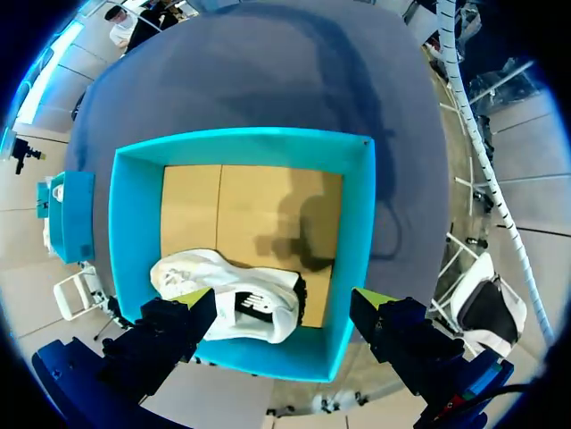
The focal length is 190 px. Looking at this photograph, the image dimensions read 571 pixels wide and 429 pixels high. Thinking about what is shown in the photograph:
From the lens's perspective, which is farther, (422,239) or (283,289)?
(422,239)

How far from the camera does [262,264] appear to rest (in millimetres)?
318

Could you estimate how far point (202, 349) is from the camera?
0.21m

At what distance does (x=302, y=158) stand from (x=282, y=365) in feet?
0.94

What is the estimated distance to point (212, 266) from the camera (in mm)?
276

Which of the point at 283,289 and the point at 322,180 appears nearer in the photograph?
the point at 283,289

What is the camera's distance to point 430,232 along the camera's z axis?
0.28 m

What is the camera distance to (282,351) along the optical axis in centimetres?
23.2

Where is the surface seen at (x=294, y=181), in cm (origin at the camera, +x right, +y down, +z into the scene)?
(1.8, -6.1, 30.7)

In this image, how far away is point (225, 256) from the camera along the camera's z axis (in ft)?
1.07

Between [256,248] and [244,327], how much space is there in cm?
13.5

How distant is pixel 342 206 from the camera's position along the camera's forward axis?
0.960ft

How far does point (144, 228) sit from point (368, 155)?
38.6 centimetres

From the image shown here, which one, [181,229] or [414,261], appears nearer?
[414,261]

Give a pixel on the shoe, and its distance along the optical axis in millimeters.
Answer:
(251, 299), 282 millimeters

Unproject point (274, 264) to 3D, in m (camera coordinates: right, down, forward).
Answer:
(-0.017, 0.077, 0.315)

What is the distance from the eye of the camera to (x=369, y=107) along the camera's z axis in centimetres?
28.6

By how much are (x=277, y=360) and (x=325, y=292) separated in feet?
0.47
